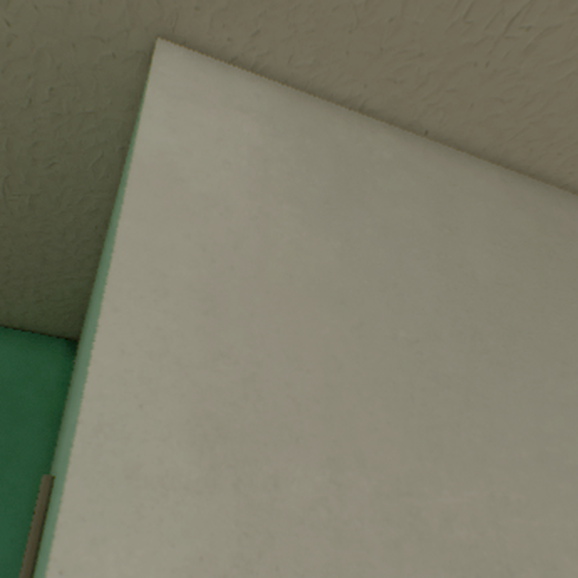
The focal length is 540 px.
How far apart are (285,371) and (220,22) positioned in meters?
0.58

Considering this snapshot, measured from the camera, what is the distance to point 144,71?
95cm

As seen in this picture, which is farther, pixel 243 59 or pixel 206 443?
pixel 243 59

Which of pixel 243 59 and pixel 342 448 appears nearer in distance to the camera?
pixel 342 448

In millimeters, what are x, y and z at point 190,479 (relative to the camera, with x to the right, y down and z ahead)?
(-107, 205, 558)

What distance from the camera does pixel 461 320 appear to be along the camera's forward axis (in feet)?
2.84

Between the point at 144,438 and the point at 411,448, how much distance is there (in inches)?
13.7

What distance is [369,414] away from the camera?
701mm

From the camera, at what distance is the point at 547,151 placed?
112 centimetres

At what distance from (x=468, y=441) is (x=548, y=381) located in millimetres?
223

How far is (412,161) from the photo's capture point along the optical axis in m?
1.03

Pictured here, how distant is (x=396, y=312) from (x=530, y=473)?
0.95ft

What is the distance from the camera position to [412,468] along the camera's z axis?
688 mm

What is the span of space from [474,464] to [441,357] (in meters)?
0.16

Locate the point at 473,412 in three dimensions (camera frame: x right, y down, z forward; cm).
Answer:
(26, 18, 78)

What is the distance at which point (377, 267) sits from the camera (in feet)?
2.77

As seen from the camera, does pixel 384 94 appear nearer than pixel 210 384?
No

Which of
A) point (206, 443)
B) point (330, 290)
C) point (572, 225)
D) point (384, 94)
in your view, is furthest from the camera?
point (572, 225)

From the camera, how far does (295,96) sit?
97cm

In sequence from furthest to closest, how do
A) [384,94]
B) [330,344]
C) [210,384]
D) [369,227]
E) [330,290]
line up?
[384,94] > [369,227] > [330,290] > [330,344] > [210,384]

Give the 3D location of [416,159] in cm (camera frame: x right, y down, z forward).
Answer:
(23, -24, 103)

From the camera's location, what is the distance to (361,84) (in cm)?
98

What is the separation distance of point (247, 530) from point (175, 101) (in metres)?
0.63
